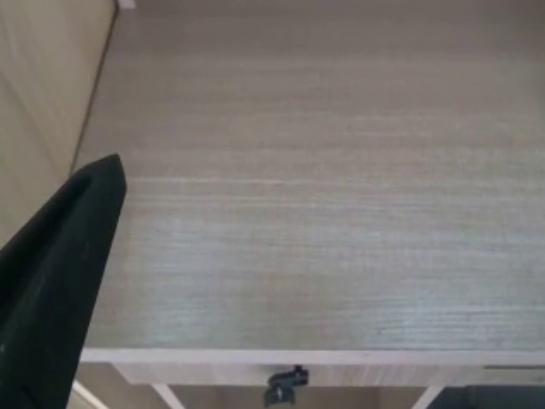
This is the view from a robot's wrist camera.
[request] Roughly how far is the point at 181,251 from the point at 408,140 in the actual scene? Report lengths in m. No need to be exact.
[reply] Roughly 0.19 metres.
[request] Give me the direct distance from the point at 344,373 to the point at 427,262. Report lengths in m. No need to be exact.
[reply] Roughly 0.12 metres.
[request] Tell me the distance between the camera and the point at 478,222. Report lengths in m. No need to be exact.
[reply] Roughly 0.39 metres.
[request] Depth reading at the point at 432,392? Report lengths in m. No need to be exact.
[reply] Roughly 0.55 metres.
[request] what depth is the point at 181,251 at
Report lengths in m. No need to be exact.
[reply] Roughly 0.38 metres.
